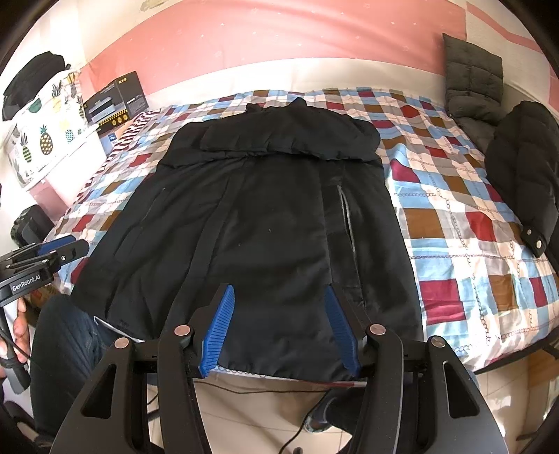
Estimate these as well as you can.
Estimate depth: point (338, 181).
Answer:
334mm
What's the distance from my viewpoint to point (435, 206)?
Answer:
327mm
Point (293, 343) is how far from the camera?
Answer:
187mm
